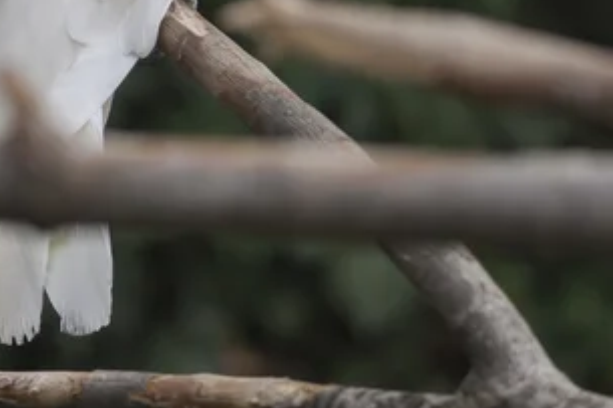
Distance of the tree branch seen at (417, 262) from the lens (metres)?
about 1.680 m
